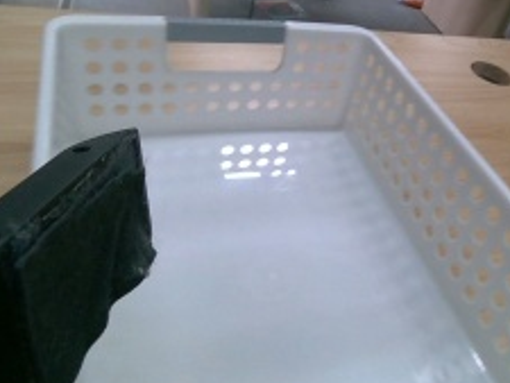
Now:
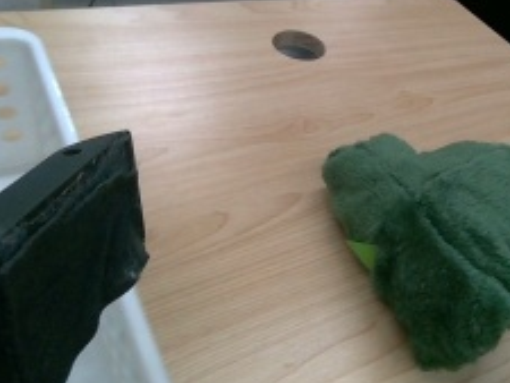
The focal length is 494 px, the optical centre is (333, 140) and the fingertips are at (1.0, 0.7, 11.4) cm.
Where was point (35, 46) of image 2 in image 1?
[375, 39]
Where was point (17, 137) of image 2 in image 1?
[334, 103]
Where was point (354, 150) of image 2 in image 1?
out of view
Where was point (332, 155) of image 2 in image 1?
out of view
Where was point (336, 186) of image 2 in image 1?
out of view
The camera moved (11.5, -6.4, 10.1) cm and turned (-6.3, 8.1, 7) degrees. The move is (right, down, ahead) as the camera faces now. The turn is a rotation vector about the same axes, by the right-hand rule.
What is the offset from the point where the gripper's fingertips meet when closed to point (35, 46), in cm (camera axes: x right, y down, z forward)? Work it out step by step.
Same point in image 1: (375, 39)
Lens distortion: small
Without the rotation = (375, 39) rotated by (6.3, -8.1, -7) degrees = (289, -19)
Parallax in x = 289 - 35 = 254 px
Pixels from centre = 289 - 333 = -44 px
Depth = (focal length × move right - pixels from centre × move ahead) / parallax = (494 × 11.5 - (-44) × 10.1) / 254 = (5681 - (-444.4)) / 254 = 6125.4 / 254 = 24.1 cm
Right of the camera ≈ -14.7 cm
Down from the camera ≈ -4.7 cm
From the fingertips = (right, down, depth) - fingertips = (-14.7, -4.7, 24.1) - (1.0, 0.7, 11.4) = (-15.7, -5.4, 12.7) cm
Would closing now pinch that exact spot? no
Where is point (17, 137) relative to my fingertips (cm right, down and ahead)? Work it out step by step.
Same point in image 1: (334, 103)
Lens distortion: small
Without the rotation = (334, 103) rotated by (6.3, -8.1, -7) degrees = (255, 52)
Parallax in x = 255 - 17 = 238 px
Pixels from centre = 255 - 333 = -78 px
Depth = (focal length × move right - pixels from centre × move ahead) / parallax = (494 × 11.5 - (-78) × 10.1) / 238 = (5681 - (-787.8)) / 238 = 6468.8 / 238 = 27.2 cm
Right of the camera ≈ -17.6 cm
Down from the camera ≈ -0.2 cm
From the fingertips = (right, down, depth) - fingertips = (-17.6, -0.2, 27.2) - (1.0, 0.7, 11.4) = (-18.6, -0.9, 15.8) cm
Would closing now pinch that exact spot? no
